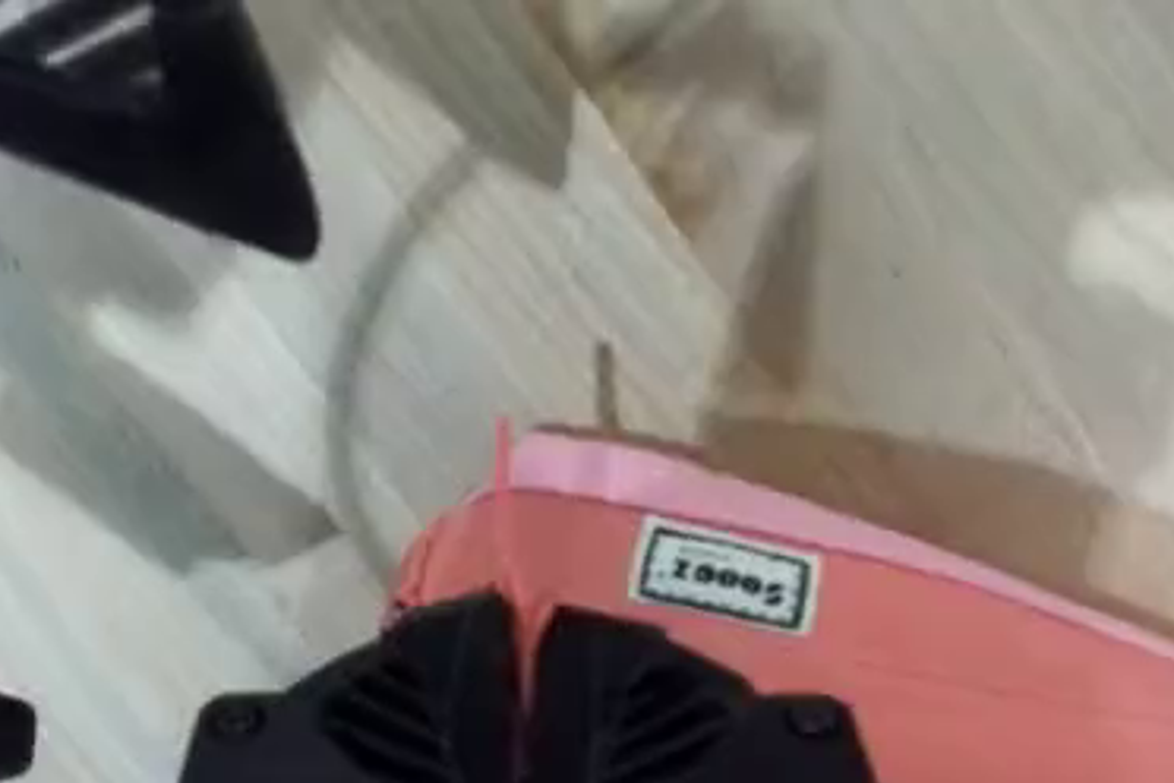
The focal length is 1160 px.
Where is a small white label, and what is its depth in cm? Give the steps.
Position in the image: (721, 576)
Endpoints: (640, 556), (810, 595)
Size in the image = √((810 − 640)² + (595 − 556)²) = 174 px
Physical size ≈ 3.4 cm
Depth = focal length × physical size ÷ size in the image = 1160 × 3.4 ÷ 174 = 22.7 cm
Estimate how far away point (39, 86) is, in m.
0.117
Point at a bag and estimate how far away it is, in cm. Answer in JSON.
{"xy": [1071, 743], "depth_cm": 20.8}
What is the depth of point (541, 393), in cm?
26.7
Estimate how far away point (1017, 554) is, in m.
0.254
